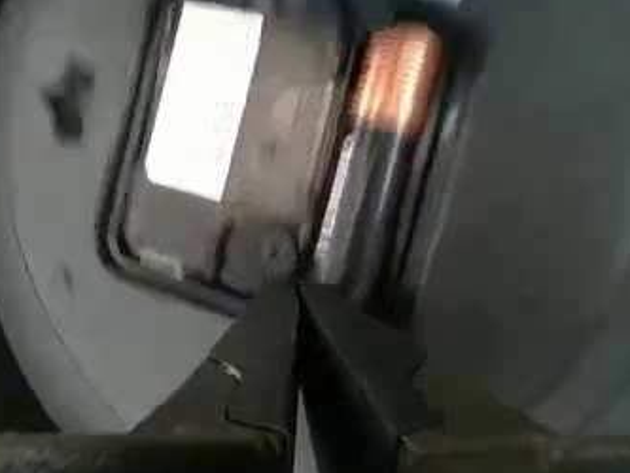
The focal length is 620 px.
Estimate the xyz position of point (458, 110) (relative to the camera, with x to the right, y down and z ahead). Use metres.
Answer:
(0.028, -0.025, 0.125)

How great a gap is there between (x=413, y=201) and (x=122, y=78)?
70 mm

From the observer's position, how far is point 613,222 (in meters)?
0.12

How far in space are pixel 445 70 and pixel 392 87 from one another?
12 millimetres

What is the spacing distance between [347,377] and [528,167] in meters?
0.07

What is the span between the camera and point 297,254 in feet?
0.41

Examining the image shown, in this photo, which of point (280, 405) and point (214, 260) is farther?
point (214, 260)

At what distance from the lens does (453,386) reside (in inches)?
2.75

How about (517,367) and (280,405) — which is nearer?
(280,405)

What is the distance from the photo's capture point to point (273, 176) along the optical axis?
0.417ft

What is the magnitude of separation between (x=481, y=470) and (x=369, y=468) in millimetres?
26

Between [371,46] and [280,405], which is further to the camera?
[371,46]

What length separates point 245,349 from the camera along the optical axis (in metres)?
0.08

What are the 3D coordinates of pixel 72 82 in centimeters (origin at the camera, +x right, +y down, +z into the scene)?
(-5.7, -3.6, 13.8)

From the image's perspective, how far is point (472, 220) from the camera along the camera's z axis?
0.12m

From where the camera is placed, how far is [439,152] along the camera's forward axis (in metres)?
0.13

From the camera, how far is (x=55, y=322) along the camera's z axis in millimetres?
139

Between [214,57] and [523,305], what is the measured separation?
0.08 metres

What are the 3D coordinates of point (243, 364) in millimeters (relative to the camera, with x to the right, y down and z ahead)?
(-9, 15, 72)

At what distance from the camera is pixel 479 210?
125 mm

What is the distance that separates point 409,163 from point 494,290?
3.0 cm
